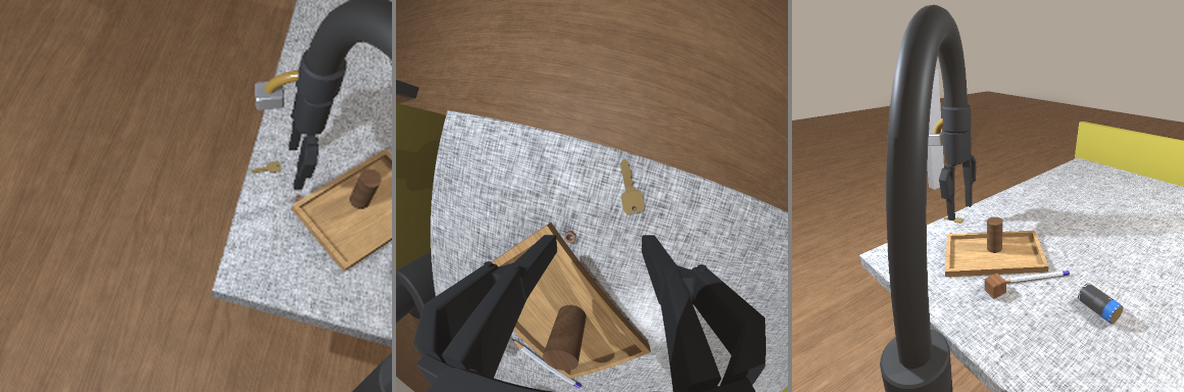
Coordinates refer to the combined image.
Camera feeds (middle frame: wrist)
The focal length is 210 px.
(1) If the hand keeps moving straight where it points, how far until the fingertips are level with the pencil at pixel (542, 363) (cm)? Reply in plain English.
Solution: The pencil at pixel (542, 363) lies ahead of the gripper tips, along the gripper axis, by 3.8 centimetres.
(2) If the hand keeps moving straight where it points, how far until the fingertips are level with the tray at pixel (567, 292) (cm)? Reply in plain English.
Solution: The tray at pixel (567, 292) lies ahead of the gripper tips, along the gripper axis, by 4.1 centimetres.
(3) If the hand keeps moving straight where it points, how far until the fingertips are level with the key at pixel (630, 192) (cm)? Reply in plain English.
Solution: The key at pixel (630, 192) lies ahead of the gripper tips, along the gripper axis, by 4.0 centimetres.
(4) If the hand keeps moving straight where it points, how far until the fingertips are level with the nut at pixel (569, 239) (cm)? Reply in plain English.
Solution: The nut at pixel (569, 239) lies ahead of the gripper tips, along the gripper axis, by 4.1 centimetres.
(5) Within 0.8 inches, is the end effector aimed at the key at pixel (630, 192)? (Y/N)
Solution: N
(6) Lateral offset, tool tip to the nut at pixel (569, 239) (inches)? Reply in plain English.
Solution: The horizontal offset in the image from the tool tip to the nut at pixel (569, 239) is 1.2 inches left.
